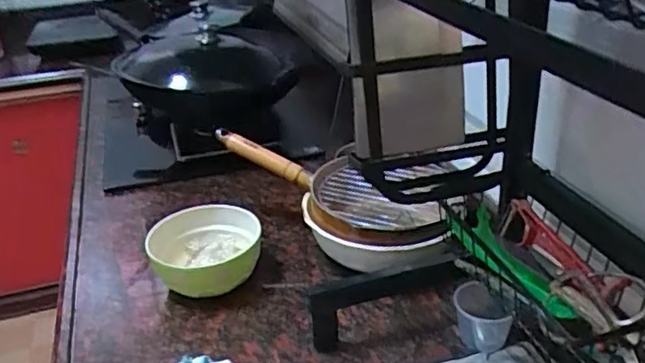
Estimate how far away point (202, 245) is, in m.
0.802
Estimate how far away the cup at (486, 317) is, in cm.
69.9
